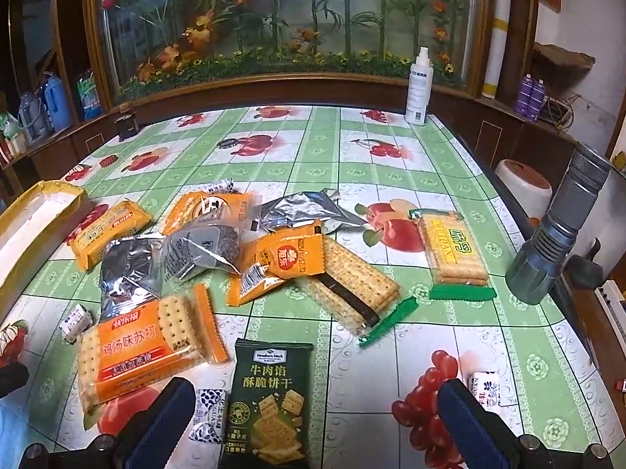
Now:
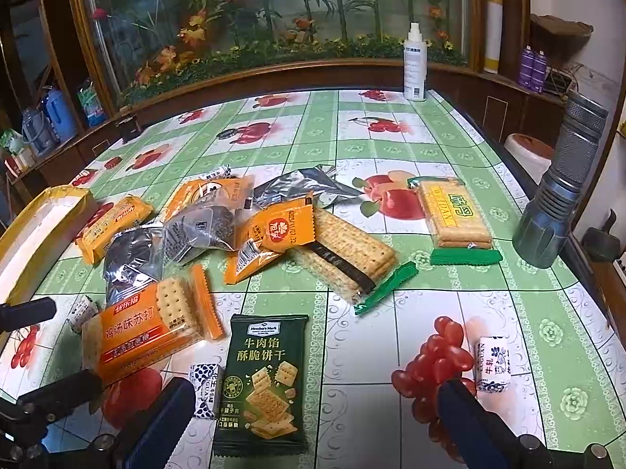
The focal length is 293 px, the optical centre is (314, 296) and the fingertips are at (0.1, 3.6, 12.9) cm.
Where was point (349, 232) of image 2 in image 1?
[355, 264]
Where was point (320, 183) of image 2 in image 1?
[325, 208]
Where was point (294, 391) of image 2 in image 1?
[301, 419]
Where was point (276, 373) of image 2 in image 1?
[283, 401]
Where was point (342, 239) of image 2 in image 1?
[348, 270]
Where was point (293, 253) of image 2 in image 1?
[298, 280]
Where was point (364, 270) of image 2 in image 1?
[370, 303]
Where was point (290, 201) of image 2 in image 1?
[298, 227]
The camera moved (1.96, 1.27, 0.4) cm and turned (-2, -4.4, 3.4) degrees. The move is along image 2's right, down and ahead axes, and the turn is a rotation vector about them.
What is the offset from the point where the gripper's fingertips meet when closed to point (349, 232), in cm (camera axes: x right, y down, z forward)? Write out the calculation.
Match in image 1: (355, 264)
Lens distortion: small
Corrected for the turn = (355, 264) rotated by (2, 4.4, -3.4) degrees = (376, 250)
Disparity in x = 376 − 349 = 27 px
Pixels from centre = 376 − 314 = 62 px
Depth = (focal length × move right − pixels from centre × move ahead) / disparity = (293 × 1.96 − 62 × 0.4) / 27 = (574.28 − 24.8) / 27 = 549.48 / 27 = 20.4 cm
Right of the camera = (x − centre x) × depth / focal length = (349 − 314) × 20.4 / 293 = 2.4 cm
Down from the camera = (y − centre y) × depth / focal length = (232 − 296) × 20.4 / 293 = -4.5 cm
From the fingertips = (right, down, depth) − fingertips = (2.4, -4.5, 20.4) − (0.1, 3.6, 12.9) = (2.3, -8.1, 7.5) cm
Between the fingers? no
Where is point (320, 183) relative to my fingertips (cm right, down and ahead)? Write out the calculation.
Match in image 1: (325, 208)
Lens distortion: small
Corrected for the turn = (325, 208) rotated by (2, 4.4, -3.4) degrees = (342, 195)
Disparity in x = 342 − 320 = 22 px
Pixels from centre = 342 − 314 = 28 px
Depth = (focal length × move right − pixels from centre × move ahead) / disparity = (293 × 1.96 − 28 × 0.4) / 22 = (574.28 − 11.2) / 22 = 563.08 / 22 = 25.6 cm
Right of the camera ≈ 0.5 cm
Down from the camera ≈ -10.5 cm
From the fingertips = (right, down, depth) − fingertips = (0.5, -10.5, 25.6) − (0.1, 3.6, 12.9) = (0.4, -14.1, 12.7) cm
Between the fingers? no
